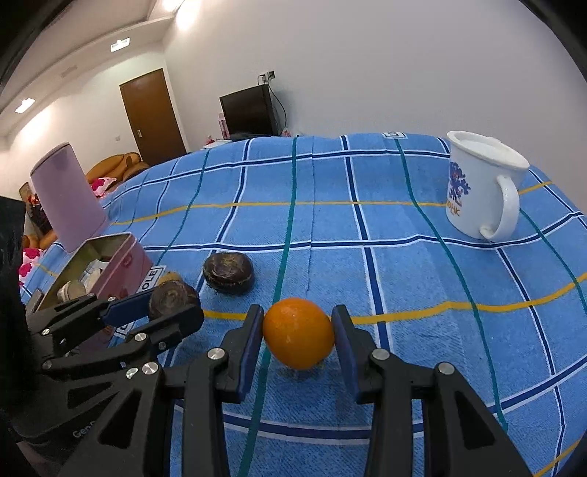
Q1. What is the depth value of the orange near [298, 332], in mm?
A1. around 103 mm

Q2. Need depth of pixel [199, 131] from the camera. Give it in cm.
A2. around 287.6 cm

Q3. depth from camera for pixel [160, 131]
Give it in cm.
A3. around 317.8 cm

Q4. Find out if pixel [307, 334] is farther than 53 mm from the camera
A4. yes

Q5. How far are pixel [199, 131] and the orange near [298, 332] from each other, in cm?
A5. around 367.3 cm

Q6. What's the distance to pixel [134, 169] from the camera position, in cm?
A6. around 263.3 cm

